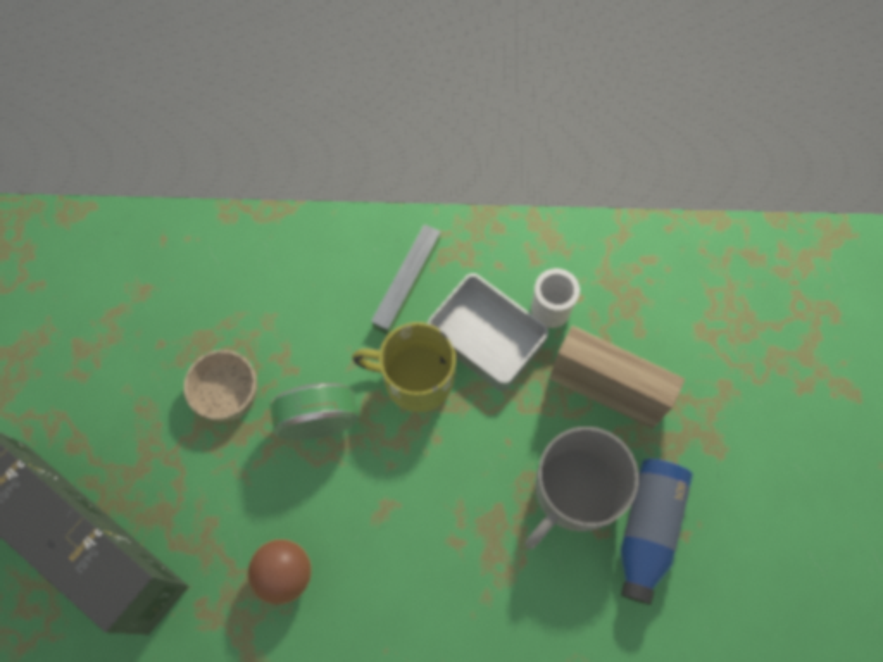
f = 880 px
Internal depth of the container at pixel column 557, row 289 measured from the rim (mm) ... 53
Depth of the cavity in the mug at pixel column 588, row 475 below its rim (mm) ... 75
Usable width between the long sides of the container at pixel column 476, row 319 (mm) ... 75
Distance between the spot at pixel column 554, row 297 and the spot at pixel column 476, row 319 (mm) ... 89
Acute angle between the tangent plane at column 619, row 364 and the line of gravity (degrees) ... 90
